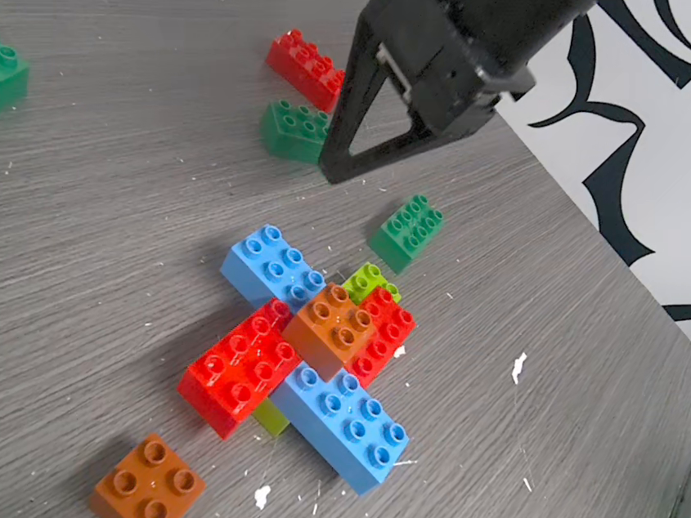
Which would a vertical shutter slit moving right-to-left across the frame expose first, the dark green studded brick at (x=415, y=222) or the orange-brown square brick at (x=148, y=491)?
A: the orange-brown square brick B: the dark green studded brick
=> B
Suppose the dark green studded brick at (x=415, y=222) is to be moved into the red lego brick at (x=225, y=386)'s column of the photo. Is the needed shift toward the left?
A: yes B: no
=> A
A curtain is lowered over the photo from its top edge. Which of the orange-brown square brick at (x=148, y=491) or the dark green studded brick at (x=415, y=222) gets covered first?
A: the orange-brown square brick B: the dark green studded brick
=> B
Which way should the gripper drift, left or right, to bump into the orange-brown square brick at (x=148, y=491)?
A: left B: right
=> A
Advising a photographer using on-camera flash on two matching objects: which risks being overexposed, the red lego brick at (x=225, y=386) or the dark green studded brick at (x=415, y=222)?
A: the red lego brick B: the dark green studded brick
=> A
